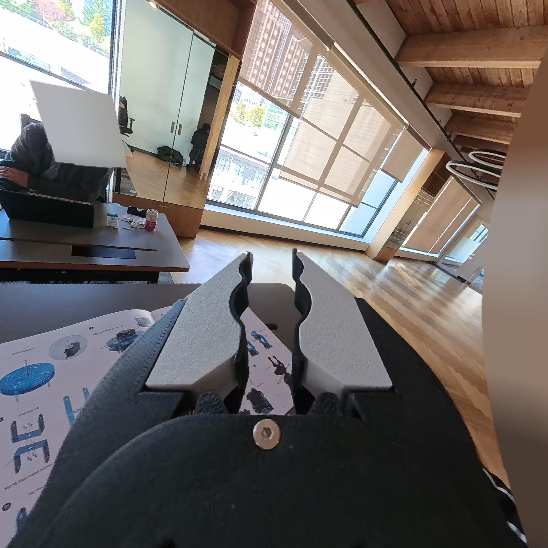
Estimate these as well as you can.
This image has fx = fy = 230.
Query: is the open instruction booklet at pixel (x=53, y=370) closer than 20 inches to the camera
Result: Yes.
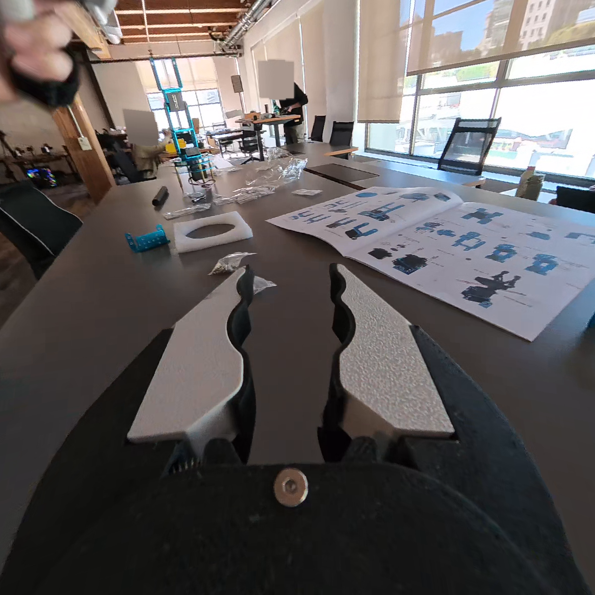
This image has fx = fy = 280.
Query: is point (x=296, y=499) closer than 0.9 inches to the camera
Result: No.
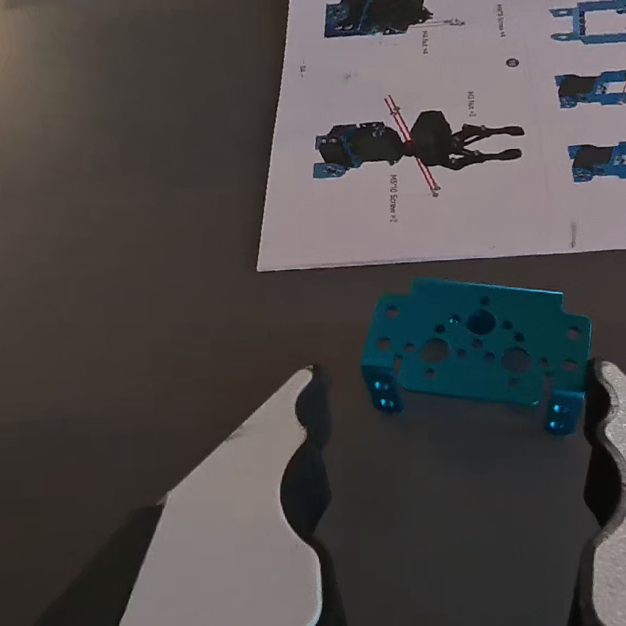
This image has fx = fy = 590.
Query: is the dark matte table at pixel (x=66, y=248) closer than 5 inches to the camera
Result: No.
